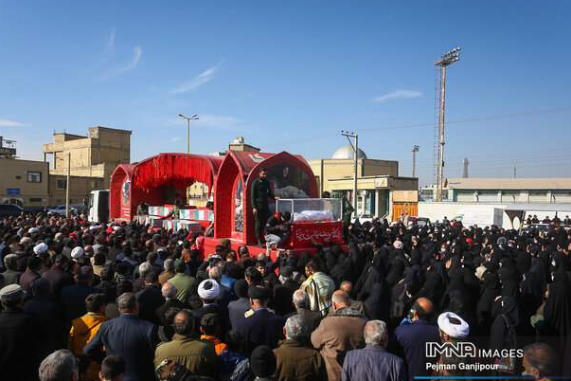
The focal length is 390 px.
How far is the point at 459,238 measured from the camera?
39.2ft

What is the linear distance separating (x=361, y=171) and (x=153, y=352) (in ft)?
125

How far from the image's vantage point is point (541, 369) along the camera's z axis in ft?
8.53

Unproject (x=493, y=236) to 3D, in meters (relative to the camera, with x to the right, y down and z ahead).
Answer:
(6.53, 1.45, 12.25)

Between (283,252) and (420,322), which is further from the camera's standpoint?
(283,252)

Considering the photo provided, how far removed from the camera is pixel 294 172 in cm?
1175

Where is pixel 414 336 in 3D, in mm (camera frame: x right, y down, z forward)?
(1092, 1245, 3264)

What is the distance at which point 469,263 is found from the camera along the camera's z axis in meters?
7.24

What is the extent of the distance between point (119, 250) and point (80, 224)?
313 inches

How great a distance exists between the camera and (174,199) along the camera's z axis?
65.2 ft

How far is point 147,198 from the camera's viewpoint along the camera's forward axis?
18.8m

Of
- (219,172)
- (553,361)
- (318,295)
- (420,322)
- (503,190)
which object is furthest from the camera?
(503,190)

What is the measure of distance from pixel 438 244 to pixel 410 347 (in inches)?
324

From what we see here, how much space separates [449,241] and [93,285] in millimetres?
9976

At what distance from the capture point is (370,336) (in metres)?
2.89

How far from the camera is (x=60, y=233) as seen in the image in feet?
30.7

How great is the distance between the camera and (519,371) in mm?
3779

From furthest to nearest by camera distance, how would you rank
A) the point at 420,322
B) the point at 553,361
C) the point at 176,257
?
the point at 176,257, the point at 420,322, the point at 553,361

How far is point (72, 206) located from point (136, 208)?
21.2m

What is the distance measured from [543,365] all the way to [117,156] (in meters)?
49.4

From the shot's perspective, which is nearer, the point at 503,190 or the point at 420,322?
the point at 420,322

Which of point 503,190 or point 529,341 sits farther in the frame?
point 503,190

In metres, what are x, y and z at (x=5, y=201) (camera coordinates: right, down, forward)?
(-23.98, 0.94, 32.28)
